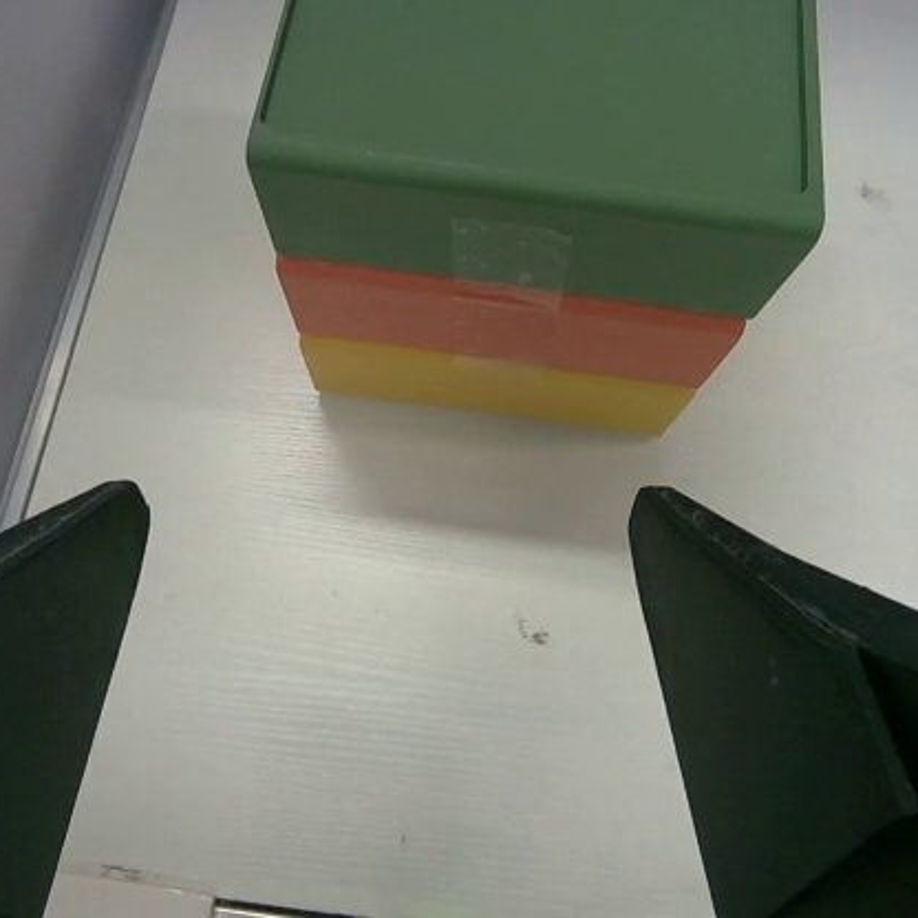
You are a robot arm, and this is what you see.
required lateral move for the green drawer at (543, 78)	right
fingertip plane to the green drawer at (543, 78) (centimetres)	19.9
